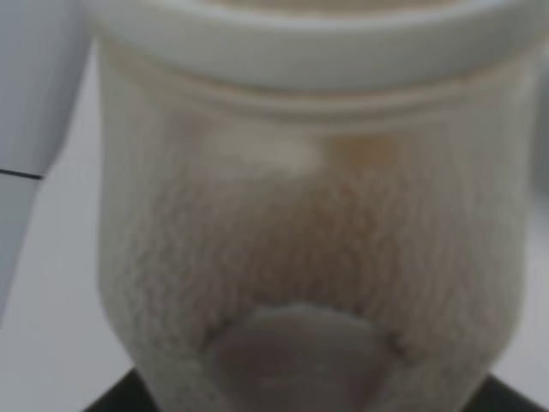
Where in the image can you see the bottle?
(300, 215)

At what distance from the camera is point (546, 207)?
0.501ft

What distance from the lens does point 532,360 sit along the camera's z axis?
15.4 cm

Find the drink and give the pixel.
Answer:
[292, 249]
